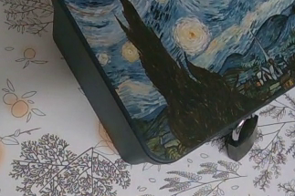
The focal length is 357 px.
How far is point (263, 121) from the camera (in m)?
0.30
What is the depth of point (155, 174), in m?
0.28
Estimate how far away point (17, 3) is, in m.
0.27
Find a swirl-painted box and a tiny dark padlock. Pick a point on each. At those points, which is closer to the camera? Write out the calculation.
Swirl-painted box: pixel (203, 31), depth: about 21.5 cm
Tiny dark padlock: pixel (242, 139), depth: about 26.4 cm
Depths: 21.5 < 26.4
Closer to the camera: swirl-painted box
